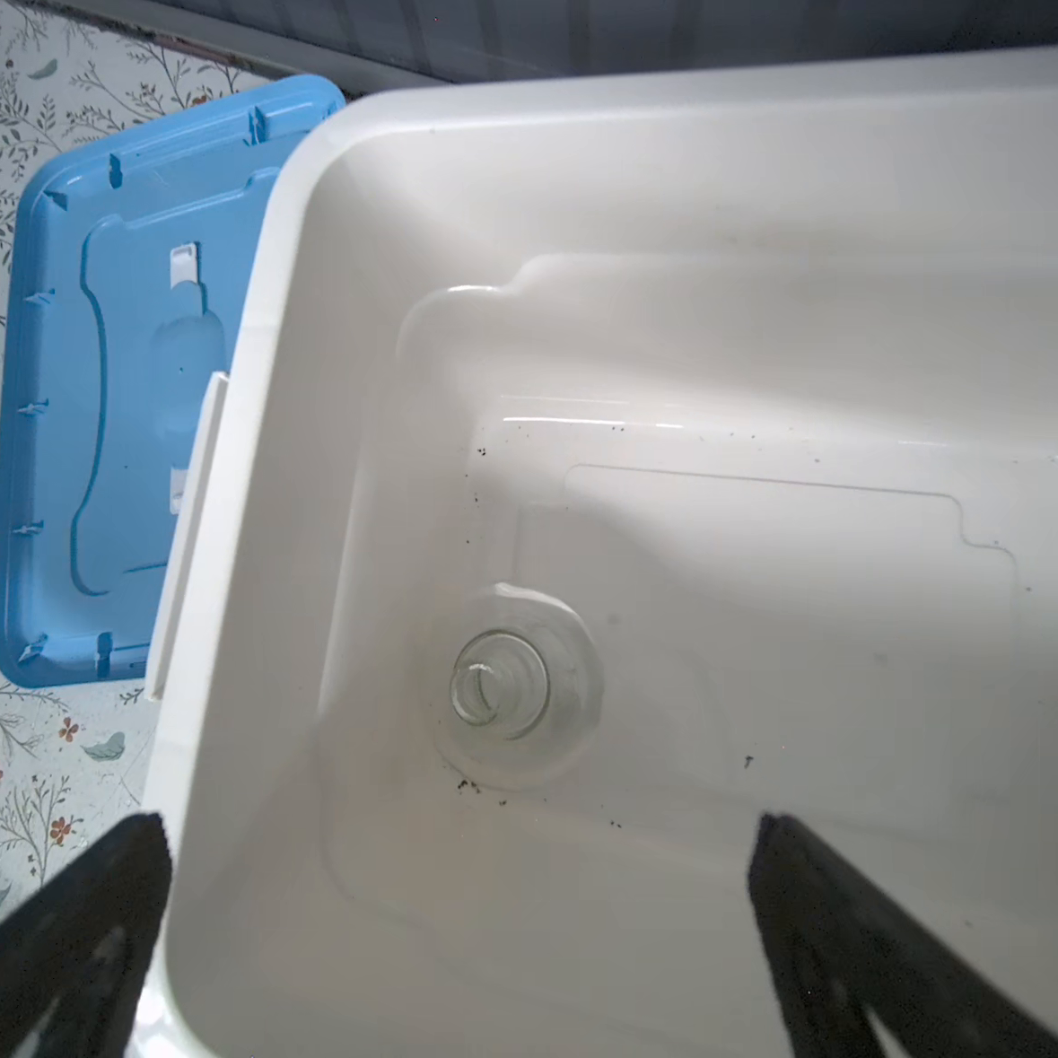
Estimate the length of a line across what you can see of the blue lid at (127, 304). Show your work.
Physical span: about 34.6 cm
Edge pixels: (1, 668), (197, 106)
Apparent span = sqrt((197 - 1)^2 + (668 - 106)^2) = 595 px
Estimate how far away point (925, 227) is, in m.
0.173
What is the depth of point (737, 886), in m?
0.258
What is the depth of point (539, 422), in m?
0.315
